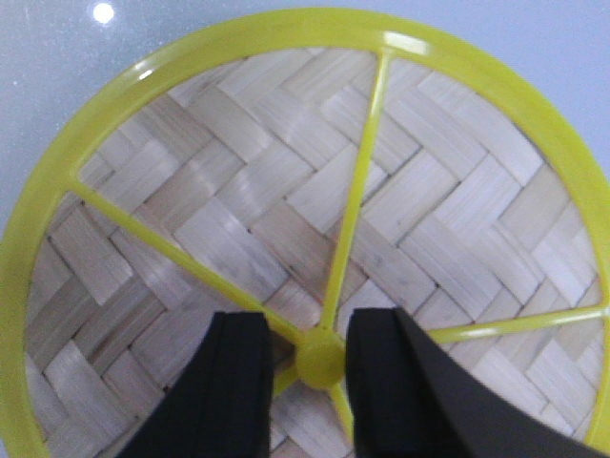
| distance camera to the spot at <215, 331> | 0.10 meters. |
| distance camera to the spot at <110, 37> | 0.18 meters. |
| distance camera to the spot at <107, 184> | 0.15 meters. |
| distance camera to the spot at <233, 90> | 0.15 meters. |
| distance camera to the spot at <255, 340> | 0.10 meters. |
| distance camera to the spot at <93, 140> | 0.15 meters. |
